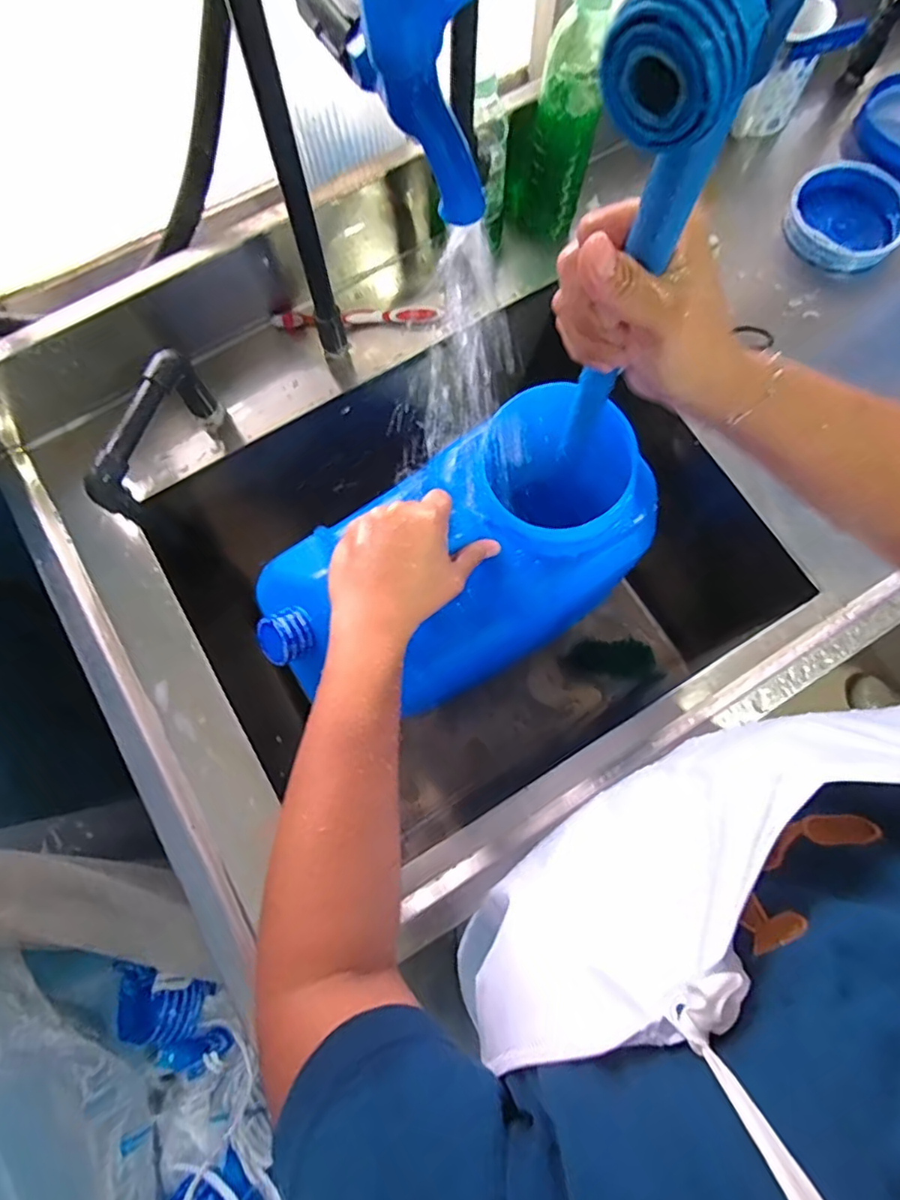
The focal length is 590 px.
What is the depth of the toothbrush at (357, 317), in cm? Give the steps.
Opposite edges: (272, 321), (442, 317)
Actual size across the line of sight: about 18.2 cm
Apparent size = sqrt((442 - 272)^2 + (321 - 317)^2) = 170 px
Depth = focal length * actual size / apparent size = 590 * 18.2 / 170 = 63.2 cm
